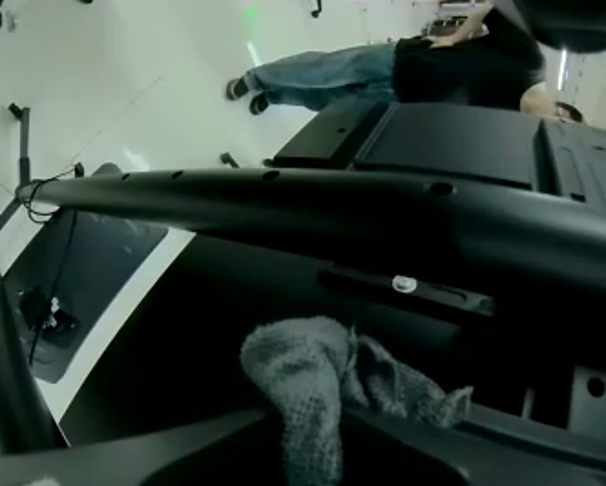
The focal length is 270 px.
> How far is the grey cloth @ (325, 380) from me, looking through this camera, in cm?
9.2 cm or so.
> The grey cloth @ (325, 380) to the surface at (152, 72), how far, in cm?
Roughly 153.9 cm.
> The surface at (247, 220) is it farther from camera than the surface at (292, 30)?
nope
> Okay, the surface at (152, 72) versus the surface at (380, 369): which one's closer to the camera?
Going with the surface at (380, 369).
